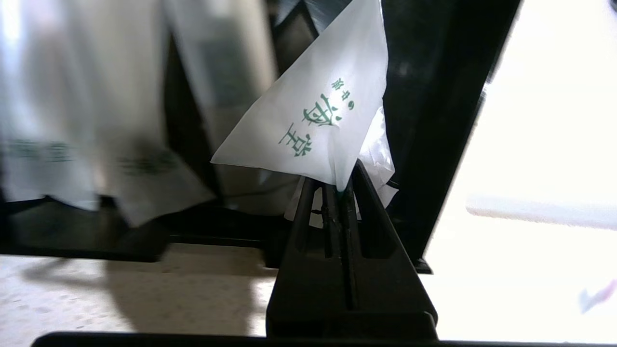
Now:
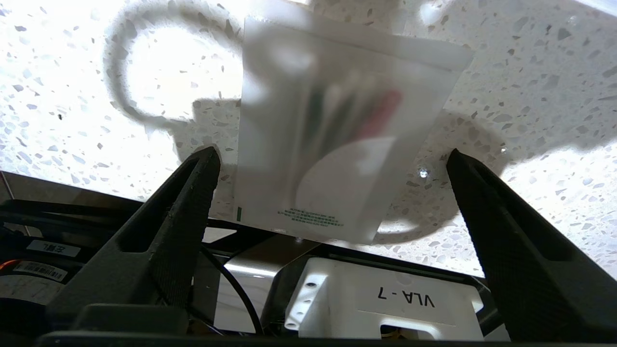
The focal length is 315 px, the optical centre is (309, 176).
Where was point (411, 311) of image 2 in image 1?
out of view
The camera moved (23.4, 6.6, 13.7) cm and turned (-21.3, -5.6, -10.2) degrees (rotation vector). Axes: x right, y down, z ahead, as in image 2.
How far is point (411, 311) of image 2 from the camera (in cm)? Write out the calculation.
Same point in image 1: out of view, so can't triangulate
Depth: about 30.2 cm
